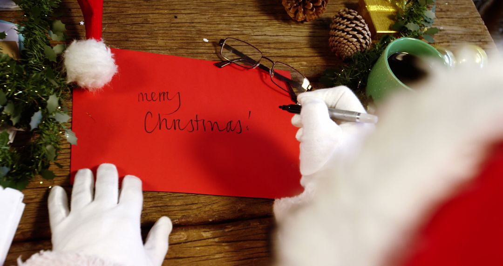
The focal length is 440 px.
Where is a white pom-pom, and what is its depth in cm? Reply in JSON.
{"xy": [89, 64], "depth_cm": 55.0}
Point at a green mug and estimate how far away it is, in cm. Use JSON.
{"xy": [385, 74], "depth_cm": 54.5}
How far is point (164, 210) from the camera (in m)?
0.531
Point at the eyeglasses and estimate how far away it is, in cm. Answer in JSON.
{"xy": [253, 61], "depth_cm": 65.1}
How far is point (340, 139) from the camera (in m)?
0.474
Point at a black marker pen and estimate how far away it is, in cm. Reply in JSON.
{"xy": [337, 114], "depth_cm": 49.8}
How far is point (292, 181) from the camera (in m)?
0.569
